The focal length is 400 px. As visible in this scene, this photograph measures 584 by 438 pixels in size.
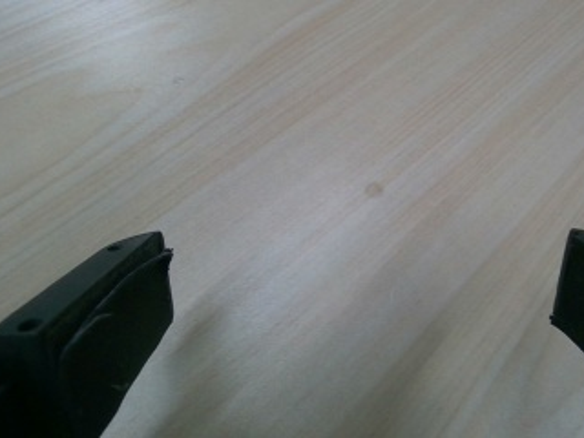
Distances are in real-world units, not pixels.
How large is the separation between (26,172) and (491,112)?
0.550 ft

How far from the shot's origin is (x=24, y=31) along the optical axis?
16.1cm

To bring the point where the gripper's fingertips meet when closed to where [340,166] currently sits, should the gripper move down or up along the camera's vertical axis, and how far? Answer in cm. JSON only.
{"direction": "up", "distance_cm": 2.6}

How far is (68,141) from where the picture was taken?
0.14 m

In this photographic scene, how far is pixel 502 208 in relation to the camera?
0.433 ft

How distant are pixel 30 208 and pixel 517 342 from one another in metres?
0.16

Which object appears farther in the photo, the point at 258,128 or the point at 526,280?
the point at 258,128

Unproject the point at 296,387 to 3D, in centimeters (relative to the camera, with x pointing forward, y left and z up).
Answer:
(10.9, -0.1, -4.7)

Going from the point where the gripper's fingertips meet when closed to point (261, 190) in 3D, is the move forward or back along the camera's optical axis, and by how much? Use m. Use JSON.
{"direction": "forward", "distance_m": 0.022}

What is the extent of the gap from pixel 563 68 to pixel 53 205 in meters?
0.20

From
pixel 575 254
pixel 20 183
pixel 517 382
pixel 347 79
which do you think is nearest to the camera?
pixel 575 254

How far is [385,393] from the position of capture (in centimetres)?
10.8

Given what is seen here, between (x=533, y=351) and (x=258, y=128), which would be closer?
(x=533, y=351)

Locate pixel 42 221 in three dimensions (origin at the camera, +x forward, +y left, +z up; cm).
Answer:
(12.9, 7.7, -0.1)

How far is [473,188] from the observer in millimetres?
135

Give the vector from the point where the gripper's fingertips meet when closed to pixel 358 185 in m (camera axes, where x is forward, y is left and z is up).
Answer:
(0.023, -0.004, 0.019)

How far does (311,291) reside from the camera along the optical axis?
120 mm

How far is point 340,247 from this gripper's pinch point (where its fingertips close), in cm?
1.4

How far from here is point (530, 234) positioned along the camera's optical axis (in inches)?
5.04

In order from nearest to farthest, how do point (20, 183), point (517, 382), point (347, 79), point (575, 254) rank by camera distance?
point (575, 254) → point (517, 382) → point (20, 183) → point (347, 79)

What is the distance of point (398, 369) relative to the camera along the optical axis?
11.1 centimetres

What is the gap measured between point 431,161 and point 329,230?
0.05 m

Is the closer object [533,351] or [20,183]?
[533,351]

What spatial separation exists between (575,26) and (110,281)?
21.4 cm

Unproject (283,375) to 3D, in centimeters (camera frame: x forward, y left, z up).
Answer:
(11.1, 0.2, -4.3)

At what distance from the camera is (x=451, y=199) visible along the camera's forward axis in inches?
5.25

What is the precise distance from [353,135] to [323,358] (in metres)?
0.08
